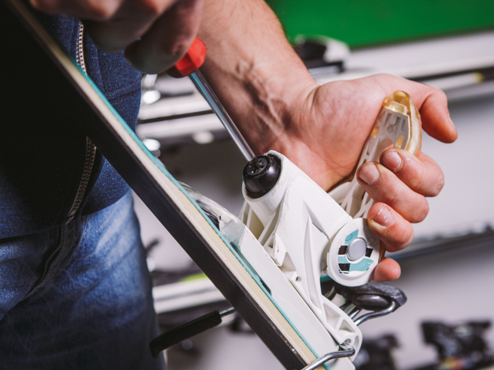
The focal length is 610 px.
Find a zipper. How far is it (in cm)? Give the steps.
Position in the image: (88, 141)
Edges: (72, 219), (80, 20)
Span in pixels = √((80 - 72)² + (219 - 20)²) = 199 px
Real span ≈ 21.0 cm
Distance from the camera = focal length × real span / span in pixels = 610 × 21.0 / 199 = 64.4 cm
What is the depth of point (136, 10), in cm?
50.9
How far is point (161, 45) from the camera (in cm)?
55.7
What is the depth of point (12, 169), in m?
0.574
